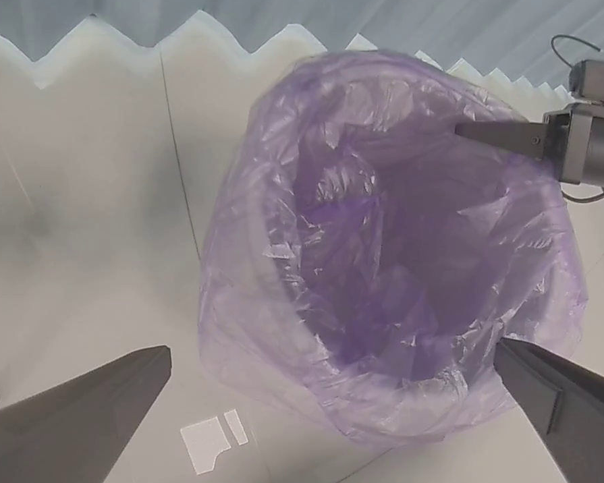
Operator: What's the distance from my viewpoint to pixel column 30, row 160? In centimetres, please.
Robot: 41.6
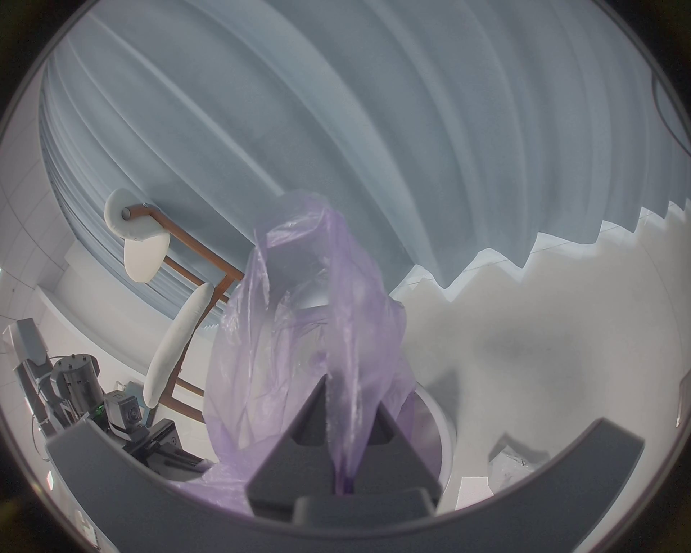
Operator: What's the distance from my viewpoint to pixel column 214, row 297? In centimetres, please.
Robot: 46.4
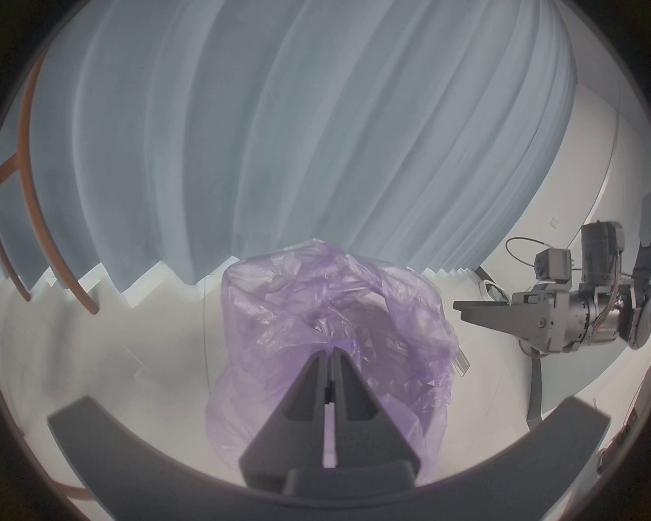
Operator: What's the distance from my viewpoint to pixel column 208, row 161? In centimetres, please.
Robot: 23.3
